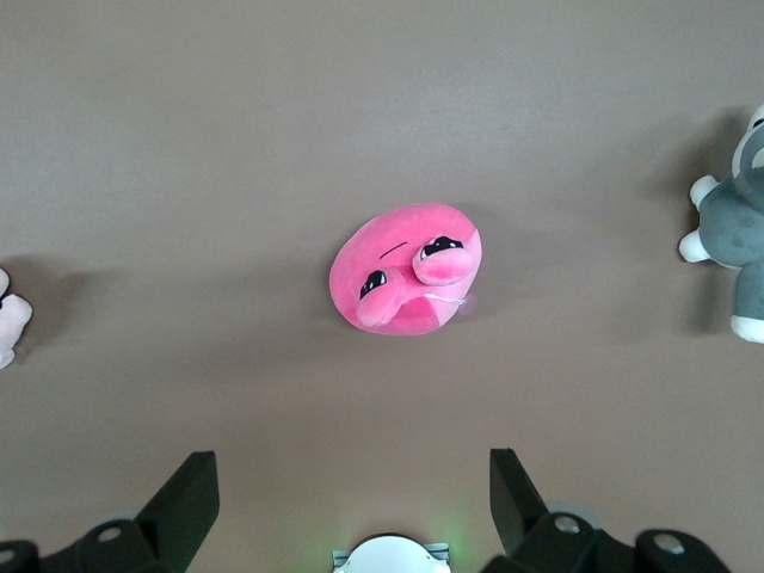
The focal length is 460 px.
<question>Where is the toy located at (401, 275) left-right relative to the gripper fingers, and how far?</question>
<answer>Right 3.0cm</answer>
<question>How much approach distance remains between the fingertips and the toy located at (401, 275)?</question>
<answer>30.3cm</answer>
